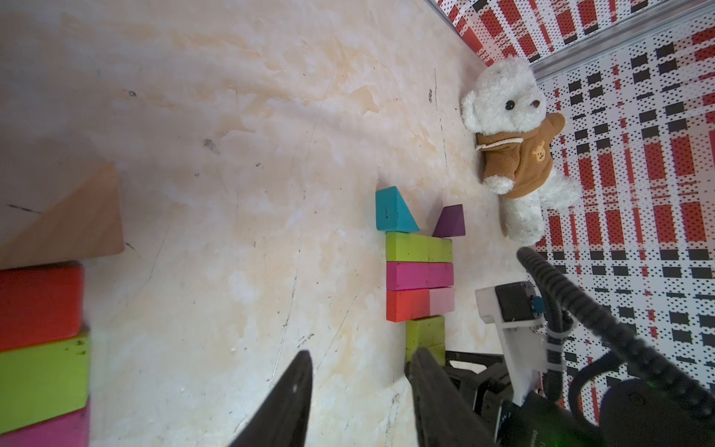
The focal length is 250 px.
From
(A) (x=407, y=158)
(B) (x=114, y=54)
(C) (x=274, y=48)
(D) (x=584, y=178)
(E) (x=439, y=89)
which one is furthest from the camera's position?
(D) (x=584, y=178)

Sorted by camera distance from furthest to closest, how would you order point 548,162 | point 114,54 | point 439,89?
point 548,162 > point 439,89 > point 114,54

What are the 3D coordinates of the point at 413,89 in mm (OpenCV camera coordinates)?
(71, -168, 344)

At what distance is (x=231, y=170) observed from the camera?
6.99 inches

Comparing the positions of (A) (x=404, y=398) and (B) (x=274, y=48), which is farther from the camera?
(A) (x=404, y=398)

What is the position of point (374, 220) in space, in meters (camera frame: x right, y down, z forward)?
(0.014, 0.000, 0.270)

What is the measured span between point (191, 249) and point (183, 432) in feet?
0.33

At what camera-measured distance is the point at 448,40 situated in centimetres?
43.4

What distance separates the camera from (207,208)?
0.17 metres

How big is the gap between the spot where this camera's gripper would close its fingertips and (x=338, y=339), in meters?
0.14

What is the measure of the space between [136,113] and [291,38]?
0.450 ft

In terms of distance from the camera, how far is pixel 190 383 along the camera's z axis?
0.496 ft

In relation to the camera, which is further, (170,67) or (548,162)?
(548,162)

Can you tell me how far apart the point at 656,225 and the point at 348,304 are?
63.8cm

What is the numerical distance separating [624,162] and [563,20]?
0.30 metres

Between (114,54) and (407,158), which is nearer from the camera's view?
(114,54)

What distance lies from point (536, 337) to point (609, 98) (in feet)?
1.99

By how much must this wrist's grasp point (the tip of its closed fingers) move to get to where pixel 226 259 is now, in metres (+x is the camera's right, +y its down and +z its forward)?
(-0.091, -0.026, 0.075)

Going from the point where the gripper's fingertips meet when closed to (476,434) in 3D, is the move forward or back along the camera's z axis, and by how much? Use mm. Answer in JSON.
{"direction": "back", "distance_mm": 37}

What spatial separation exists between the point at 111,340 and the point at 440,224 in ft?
1.08

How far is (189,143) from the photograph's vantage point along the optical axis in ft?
0.53

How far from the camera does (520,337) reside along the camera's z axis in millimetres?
226

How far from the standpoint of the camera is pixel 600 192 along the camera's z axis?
0.55 m

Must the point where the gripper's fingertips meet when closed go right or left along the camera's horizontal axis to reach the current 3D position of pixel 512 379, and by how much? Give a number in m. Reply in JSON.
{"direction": "right", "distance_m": 0.131}

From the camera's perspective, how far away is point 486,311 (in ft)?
0.79

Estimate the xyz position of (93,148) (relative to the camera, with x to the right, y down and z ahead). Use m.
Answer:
(-0.141, -0.036, 0.132)

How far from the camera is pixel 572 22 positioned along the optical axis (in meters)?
0.51
